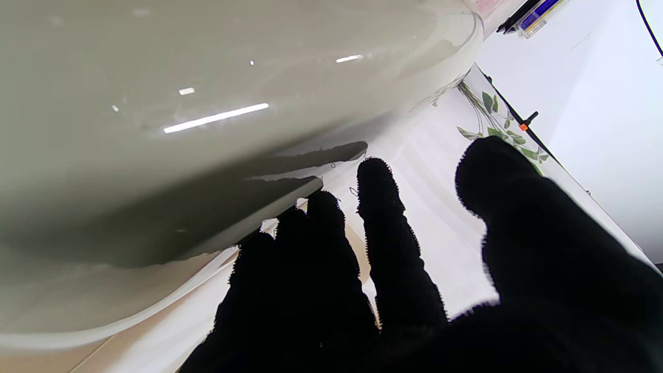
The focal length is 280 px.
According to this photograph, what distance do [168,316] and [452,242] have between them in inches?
21.96

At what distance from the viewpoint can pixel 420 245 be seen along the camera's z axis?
0.60 m

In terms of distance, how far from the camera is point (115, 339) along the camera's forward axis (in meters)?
0.32

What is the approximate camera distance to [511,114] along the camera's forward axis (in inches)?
48.35

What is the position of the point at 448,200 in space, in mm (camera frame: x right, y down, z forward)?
(288, 36, 712)

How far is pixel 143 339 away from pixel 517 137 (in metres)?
1.29

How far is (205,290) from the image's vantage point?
376 mm

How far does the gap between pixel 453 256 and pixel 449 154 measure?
0.34m

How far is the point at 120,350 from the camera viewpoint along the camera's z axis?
32.0 centimetres

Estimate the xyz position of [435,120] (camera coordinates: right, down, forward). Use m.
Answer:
(0.326, -0.212, 0.912)

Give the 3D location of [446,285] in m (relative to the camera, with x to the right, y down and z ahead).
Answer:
(0.226, 0.200, 0.567)

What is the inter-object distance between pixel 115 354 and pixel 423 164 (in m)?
0.70

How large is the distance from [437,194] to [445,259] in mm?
175

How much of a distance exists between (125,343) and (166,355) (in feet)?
0.16

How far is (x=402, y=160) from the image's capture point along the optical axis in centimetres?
73.0

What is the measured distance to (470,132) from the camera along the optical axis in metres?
0.97

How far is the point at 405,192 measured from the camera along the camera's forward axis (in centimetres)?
67.1

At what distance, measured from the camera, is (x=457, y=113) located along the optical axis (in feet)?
3.30
